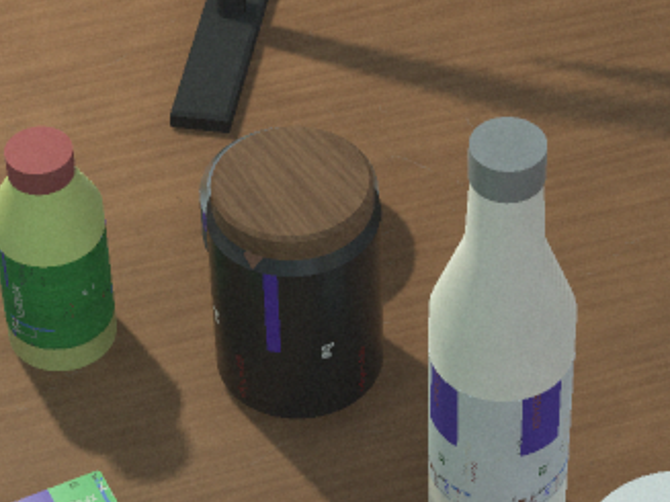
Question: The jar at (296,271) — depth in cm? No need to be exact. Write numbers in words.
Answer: one hundred twenty-three centimetres

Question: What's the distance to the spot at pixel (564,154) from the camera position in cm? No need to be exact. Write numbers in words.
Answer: one hundred forty-two centimetres

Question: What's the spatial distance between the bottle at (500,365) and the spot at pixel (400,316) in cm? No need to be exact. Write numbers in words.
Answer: twenty-one centimetres

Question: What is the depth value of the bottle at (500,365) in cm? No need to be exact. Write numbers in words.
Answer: one hundred fourteen centimetres

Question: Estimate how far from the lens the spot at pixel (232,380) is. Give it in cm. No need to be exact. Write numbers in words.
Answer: one hundred thirty centimetres

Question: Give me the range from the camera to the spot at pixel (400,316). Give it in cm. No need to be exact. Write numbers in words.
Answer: one hundred thirty-five centimetres

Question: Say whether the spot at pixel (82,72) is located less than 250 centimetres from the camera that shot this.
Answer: yes

